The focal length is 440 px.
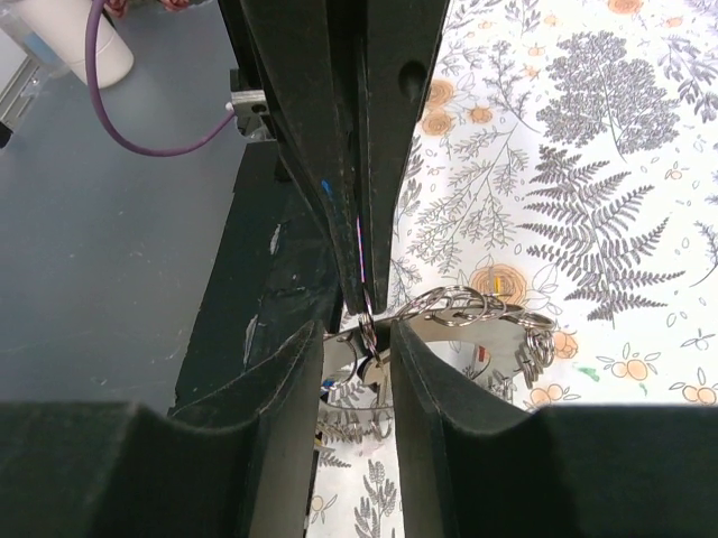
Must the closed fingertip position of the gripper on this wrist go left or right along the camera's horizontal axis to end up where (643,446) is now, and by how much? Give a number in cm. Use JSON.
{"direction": "right", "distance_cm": 2.2}

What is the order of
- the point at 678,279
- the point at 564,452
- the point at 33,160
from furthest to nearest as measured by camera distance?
the point at 33,160
the point at 678,279
the point at 564,452

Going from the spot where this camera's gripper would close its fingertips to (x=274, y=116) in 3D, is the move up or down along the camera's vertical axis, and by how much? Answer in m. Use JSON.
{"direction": "up", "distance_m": 0.074}

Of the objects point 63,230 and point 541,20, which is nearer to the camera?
point 541,20

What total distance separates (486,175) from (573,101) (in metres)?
0.11

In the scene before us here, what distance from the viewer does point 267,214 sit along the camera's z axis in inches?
15.89

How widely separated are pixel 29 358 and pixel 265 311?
233mm

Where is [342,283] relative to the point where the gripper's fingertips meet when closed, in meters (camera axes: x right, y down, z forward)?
(-0.004, -0.016, 0.002)

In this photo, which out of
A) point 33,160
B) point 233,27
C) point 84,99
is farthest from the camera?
point 84,99

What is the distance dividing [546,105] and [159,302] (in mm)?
382

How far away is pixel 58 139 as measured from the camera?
0.56 metres

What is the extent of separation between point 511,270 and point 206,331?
243 millimetres

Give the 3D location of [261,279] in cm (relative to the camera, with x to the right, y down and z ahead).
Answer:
(-8.2, 0.5, 37.1)

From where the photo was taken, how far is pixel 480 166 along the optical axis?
14.58 inches

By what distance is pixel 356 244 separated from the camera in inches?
5.67

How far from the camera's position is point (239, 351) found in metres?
0.34

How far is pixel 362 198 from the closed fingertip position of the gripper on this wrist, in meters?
0.04

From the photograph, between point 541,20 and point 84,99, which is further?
point 84,99

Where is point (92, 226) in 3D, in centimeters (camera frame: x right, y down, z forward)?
(-28.0, -4.9, 45.9)

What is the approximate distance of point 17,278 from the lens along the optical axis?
1.480 feet

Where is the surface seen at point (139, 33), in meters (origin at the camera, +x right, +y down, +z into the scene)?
(-0.319, -0.350, 0.633)

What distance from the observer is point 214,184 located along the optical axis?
0.44 metres

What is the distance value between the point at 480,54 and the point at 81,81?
0.54 metres

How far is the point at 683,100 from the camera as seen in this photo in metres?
0.35

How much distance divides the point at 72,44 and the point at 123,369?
42.3 centimetres

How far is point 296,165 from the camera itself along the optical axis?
17.0 centimetres

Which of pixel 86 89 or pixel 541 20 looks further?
pixel 86 89
